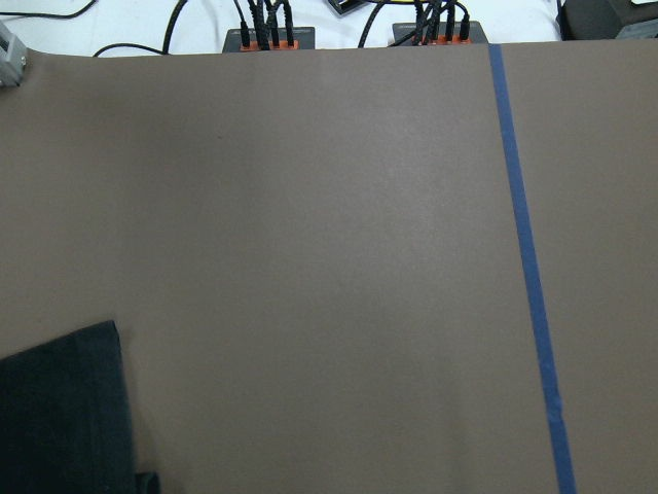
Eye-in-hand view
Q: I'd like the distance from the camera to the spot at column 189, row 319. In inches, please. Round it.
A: 12 inches
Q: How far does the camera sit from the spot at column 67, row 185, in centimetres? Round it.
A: 34 centimetres
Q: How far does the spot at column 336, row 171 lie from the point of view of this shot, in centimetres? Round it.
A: 35 centimetres
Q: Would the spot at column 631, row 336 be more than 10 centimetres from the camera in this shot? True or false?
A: true
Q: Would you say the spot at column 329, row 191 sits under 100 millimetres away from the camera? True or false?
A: false
